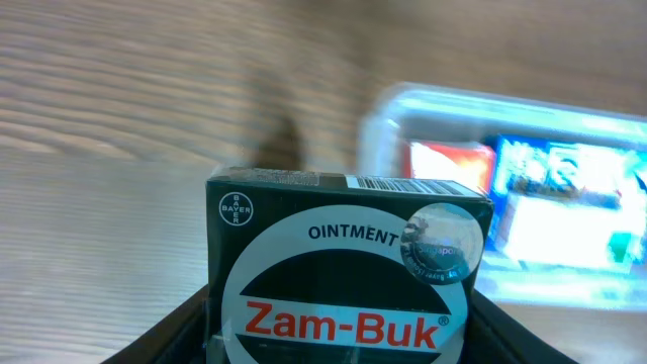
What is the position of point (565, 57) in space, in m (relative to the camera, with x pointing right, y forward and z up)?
(0.230, 0.312, 0.120)

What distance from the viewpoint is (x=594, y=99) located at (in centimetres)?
32.2

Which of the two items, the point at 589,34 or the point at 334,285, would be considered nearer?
the point at 334,285

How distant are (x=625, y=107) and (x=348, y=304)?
40.5cm

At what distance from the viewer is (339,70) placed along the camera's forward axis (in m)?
0.29

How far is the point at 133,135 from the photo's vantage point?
0.898ft

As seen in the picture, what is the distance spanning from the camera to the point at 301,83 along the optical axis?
284 mm

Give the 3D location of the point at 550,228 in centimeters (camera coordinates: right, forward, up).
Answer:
(18.6, 27.1, -3.8)

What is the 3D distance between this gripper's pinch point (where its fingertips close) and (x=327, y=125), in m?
0.21

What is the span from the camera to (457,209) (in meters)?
0.07

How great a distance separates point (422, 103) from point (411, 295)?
25.9cm

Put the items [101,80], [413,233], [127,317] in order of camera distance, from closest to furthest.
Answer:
[413,233]
[101,80]
[127,317]

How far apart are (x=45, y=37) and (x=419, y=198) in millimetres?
328

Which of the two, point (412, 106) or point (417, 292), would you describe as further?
point (412, 106)

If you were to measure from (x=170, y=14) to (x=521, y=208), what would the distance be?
12.89 inches

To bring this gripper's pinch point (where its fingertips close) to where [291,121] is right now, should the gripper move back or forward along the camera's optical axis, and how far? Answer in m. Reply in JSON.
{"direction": "forward", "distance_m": 0.193}

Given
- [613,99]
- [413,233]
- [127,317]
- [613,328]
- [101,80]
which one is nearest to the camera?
[413,233]

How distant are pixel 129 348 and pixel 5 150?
1.013 ft

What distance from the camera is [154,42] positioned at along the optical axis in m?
0.27

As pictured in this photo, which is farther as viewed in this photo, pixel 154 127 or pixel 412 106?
pixel 412 106

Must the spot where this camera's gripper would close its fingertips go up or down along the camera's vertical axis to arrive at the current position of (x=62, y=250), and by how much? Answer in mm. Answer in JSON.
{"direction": "down", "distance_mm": 25}

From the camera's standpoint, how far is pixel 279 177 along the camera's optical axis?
0.227 feet

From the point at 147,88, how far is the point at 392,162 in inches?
8.68

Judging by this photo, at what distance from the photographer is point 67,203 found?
27.5cm

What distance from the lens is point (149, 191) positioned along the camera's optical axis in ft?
0.92

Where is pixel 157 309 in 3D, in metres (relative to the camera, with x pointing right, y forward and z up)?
(-0.154, 0.296, -0.116)

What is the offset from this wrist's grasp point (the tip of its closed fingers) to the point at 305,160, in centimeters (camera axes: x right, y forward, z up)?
(-1.7, 19.9, 5.3)
